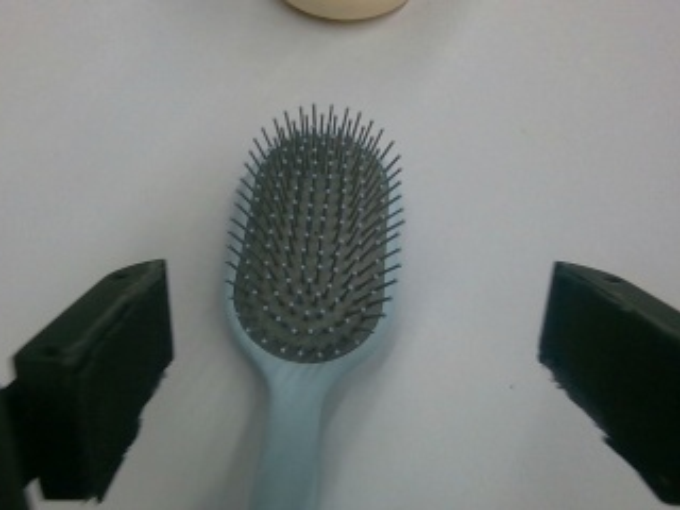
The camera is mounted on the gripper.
1. how far away is point (83,181) from the hairbrush located at (313,287)
Round it. Reply in plain English.
Around 0.13 m, point to point.
2. How far away does the hairbrush located at (313,287) sit from the point where this was shot? Round it. Reply in plain English.
Looks like 0.18 m.
3. Guess how far point (304,426) is from the lens. Round it. Reply in plain English.
Roughly 0.18 m from the viewpoint.
4. Give the 3D distance separating point (485,202) and point (30,226). Round it. Reply in plain English.
Roughly 0.22 m.
